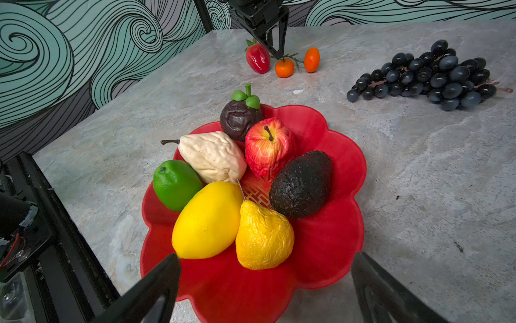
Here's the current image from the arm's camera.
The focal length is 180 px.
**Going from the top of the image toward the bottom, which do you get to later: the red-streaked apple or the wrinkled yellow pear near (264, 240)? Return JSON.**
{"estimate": "the wrinkled yellow pear"}

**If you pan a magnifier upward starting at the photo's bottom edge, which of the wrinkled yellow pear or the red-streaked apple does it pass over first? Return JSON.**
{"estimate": "the wrinkled yellow pear"}

